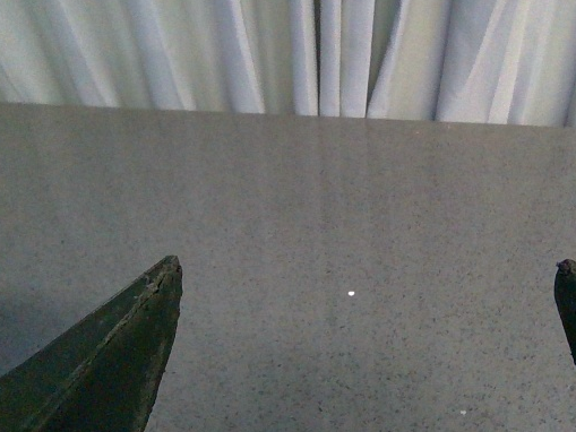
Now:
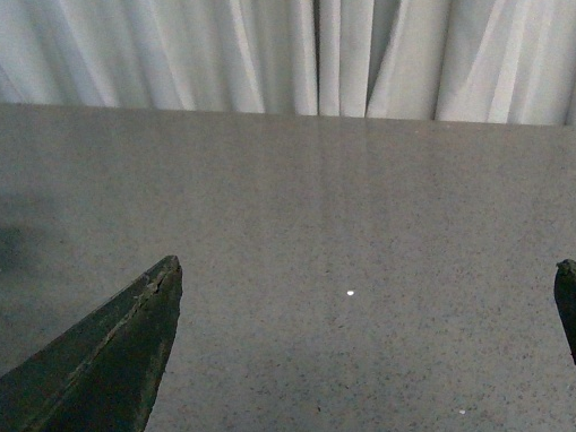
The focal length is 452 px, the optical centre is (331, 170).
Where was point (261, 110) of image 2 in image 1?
[262, 110]
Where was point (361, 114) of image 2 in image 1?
[361, 115]
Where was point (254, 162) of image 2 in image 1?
[254, 162]
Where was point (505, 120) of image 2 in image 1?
[505, 121]
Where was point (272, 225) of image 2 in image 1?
[272, 225]
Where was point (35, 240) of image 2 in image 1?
[36, 240]
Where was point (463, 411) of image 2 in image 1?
[464, 411]
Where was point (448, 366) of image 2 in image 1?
[449, 367]
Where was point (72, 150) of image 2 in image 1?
[73, 150]
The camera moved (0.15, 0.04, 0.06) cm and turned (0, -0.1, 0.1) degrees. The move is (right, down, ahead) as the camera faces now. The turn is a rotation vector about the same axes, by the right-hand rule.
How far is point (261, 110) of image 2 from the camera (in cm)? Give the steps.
In image 1: (262, 110)
Lens distortion: small
With the camera's turn undone = (262, 110) rotated by (0, 0.1, -0.1) degrees = (263, 110)
Shift in x = 263 - 261 = 2 px, too small to triangulate
Depth by eye: about 72.9 cm
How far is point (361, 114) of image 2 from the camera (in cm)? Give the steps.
In image 1: (361, 115)
Lens distortion: small
With the camera's turn undone = (361, 115) rotated by (0, 0.1, -0.1) degrees = (362, 115)
Shift in x = 362 - 361 = 1 px, too small to triangulate
Depth by eye: about 68.8 cm
